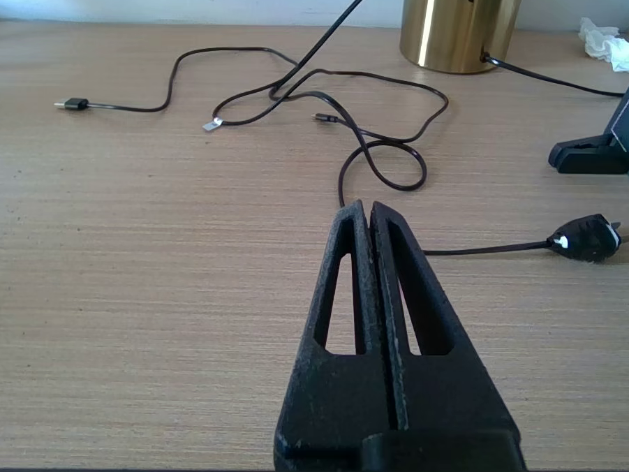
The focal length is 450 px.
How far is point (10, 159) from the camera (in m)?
0.389
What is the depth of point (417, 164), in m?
0.387
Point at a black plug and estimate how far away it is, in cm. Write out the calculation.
Position in the image: (587, 241)
Edge pixels: (564, 256), (614, 222)
Size in the image = √((614 - 564)² + (256 - 222)²) = 60 px
Physical size ≈ 4.4 cm
Depth = focal length · physical size / size in the image = 450 · 4.4 / 60 = 33.0 cm
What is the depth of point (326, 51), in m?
0.524
